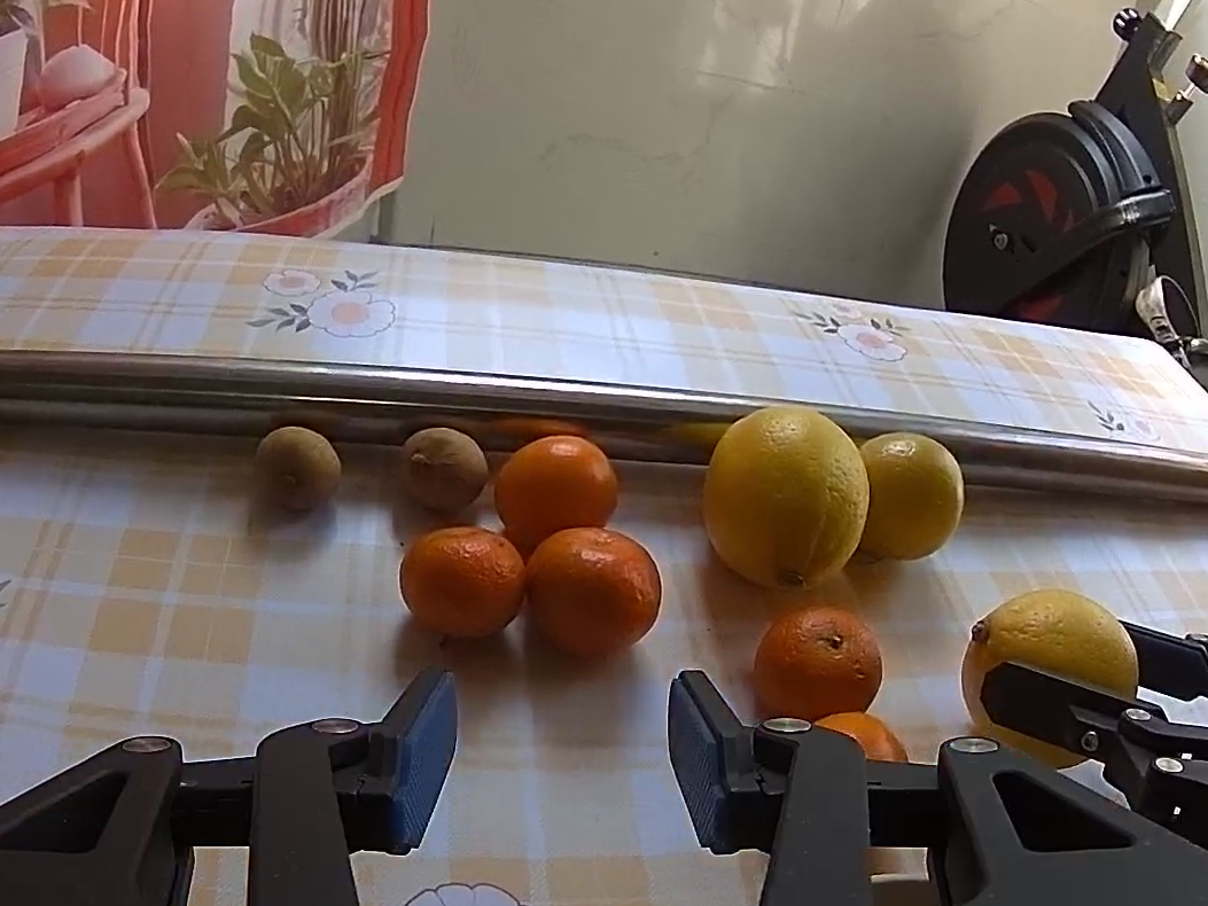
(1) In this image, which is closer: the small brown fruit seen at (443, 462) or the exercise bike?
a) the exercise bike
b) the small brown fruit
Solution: b)
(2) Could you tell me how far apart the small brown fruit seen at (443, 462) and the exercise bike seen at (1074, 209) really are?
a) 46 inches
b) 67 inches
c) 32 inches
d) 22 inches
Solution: a)
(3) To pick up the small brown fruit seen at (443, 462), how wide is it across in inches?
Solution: 1 inch.
